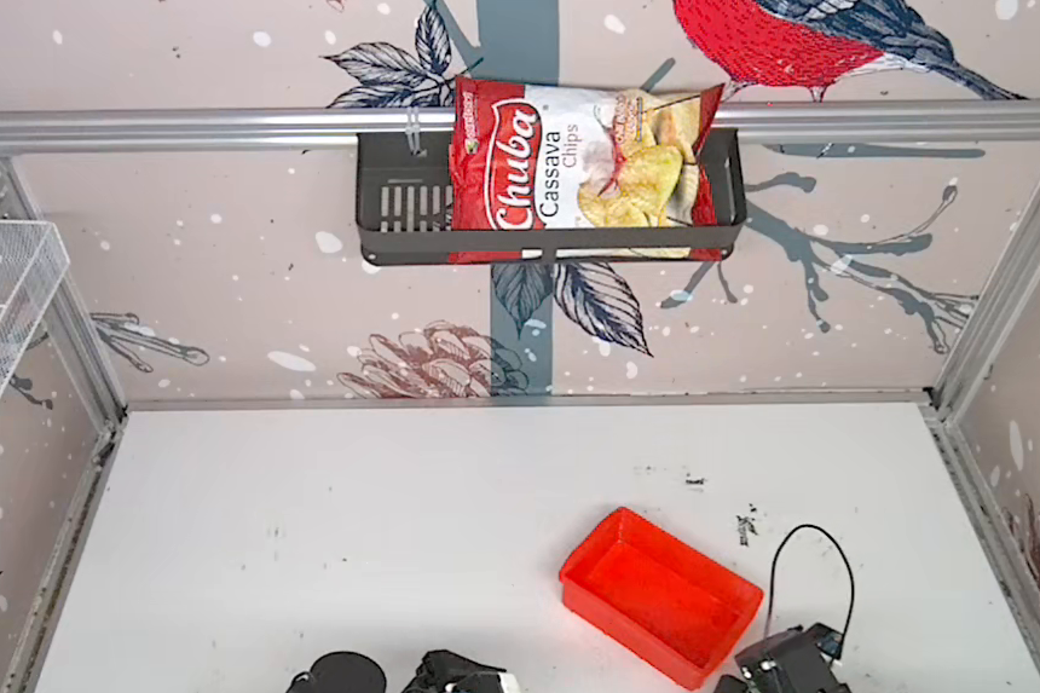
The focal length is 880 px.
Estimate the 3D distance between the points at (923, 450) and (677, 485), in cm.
35.4
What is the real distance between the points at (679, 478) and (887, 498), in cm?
26.3
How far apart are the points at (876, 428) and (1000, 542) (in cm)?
21.2
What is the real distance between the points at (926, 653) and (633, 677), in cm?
33.1
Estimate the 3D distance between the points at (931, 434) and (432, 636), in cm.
75.2
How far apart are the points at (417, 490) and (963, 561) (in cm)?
67.5
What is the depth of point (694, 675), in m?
0.917
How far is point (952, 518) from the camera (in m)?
1.113
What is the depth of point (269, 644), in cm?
99.5
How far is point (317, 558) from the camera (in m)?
1.066
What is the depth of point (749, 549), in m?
1.079
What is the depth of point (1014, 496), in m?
1.137
